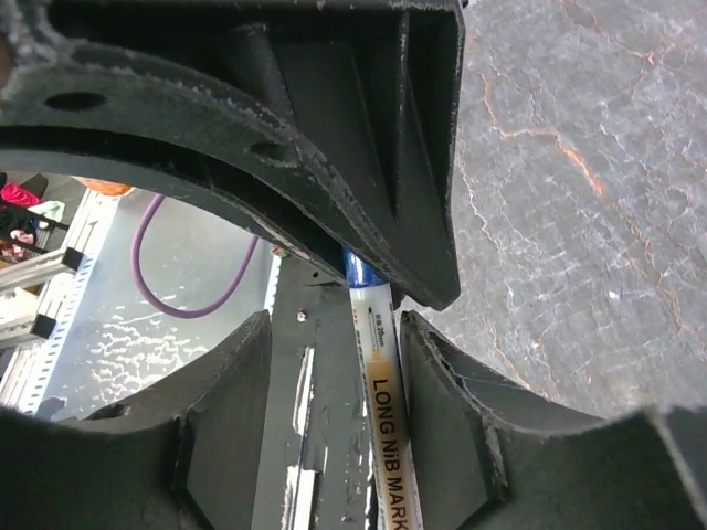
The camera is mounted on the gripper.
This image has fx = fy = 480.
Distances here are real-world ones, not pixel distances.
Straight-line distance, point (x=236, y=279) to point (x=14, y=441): 46.6 cm.
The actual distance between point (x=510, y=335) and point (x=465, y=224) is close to 10.3 cm.
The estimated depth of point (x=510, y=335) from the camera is 33.2 cm.
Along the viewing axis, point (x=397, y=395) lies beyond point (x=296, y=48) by 3.4 cm.
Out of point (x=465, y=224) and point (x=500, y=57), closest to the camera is point (x=465, y=224).
